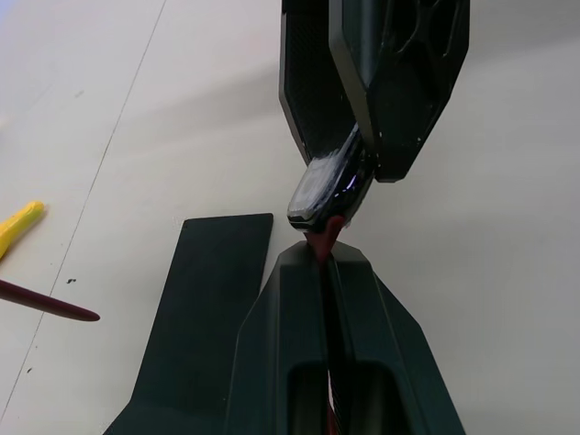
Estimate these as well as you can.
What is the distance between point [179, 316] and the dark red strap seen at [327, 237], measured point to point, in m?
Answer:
approximately 0.158 metres
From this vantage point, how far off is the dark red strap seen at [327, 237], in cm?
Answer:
approximately 7.8 centimetres
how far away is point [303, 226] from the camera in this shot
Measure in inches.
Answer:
approximately 3.2 inches
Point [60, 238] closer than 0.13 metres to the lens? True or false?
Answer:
false
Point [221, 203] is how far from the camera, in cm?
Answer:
approximately 23.4 centimetres
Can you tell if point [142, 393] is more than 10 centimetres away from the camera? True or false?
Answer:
true
